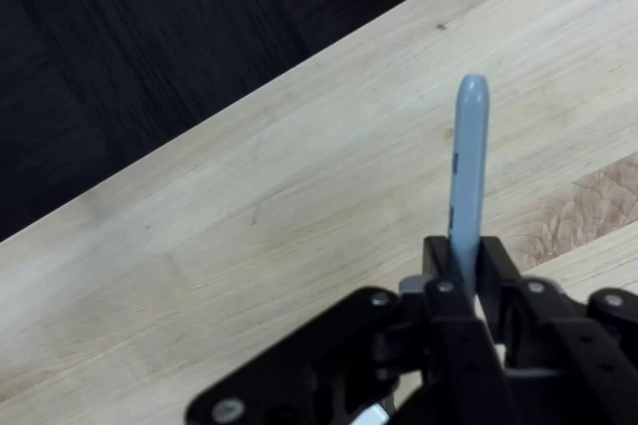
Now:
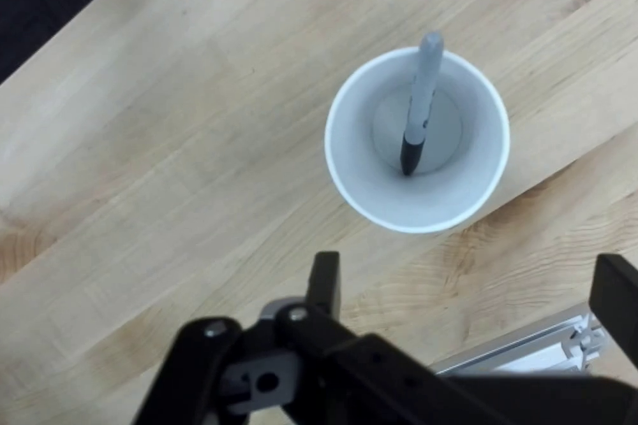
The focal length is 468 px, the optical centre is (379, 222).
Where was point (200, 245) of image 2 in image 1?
[139, 424]
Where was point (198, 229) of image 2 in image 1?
[139, 410]
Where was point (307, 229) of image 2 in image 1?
out of view
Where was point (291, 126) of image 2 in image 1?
[235, 336]
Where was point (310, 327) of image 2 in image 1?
on the gripper
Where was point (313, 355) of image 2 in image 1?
on the gripper
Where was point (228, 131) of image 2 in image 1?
[177, 331]
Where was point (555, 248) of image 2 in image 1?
out of view
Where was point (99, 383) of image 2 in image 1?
out of view
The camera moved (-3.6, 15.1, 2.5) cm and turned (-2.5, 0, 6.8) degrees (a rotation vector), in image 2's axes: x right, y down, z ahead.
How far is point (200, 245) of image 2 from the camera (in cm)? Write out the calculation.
Same point in image 1: (139, 424)
Lens distortion: small
With the camera's turn undone = (139, 424) rotated by (2.5, 0, -6.8) degrees = (167, 427)
Disparity in y = 427 − 245 = 182 px
Pixels from centre = 427 − 222 = 205 px
Depth = (focal length × move down − pixels from centre × move ahead) / disparity = (468 × 15.1 − 205 × 2.5) / 182 = (7066.8 − 512.5) / 182 = 6554.3 / 182 = 36.0 cm
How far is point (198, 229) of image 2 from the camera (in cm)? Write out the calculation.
Same point in image 1: (139, 410)
Lens distortion: small
With the camera's turn undone = (139, 410) rotated by (2.5, 0, -6.8) degrees = (166, 413)
Disparity in y = 413 − 229 = 184 px
Pixels from centre = 413 − 222 = 191 px
Depth = (focal length × move down − pixels from centre × move ahead) / disparity = (468 × 15.1 − 191 × 2.5) / 184 = (7066.8 − 477.5) / 184 = 6589.3 / 184 = 35.8 cm
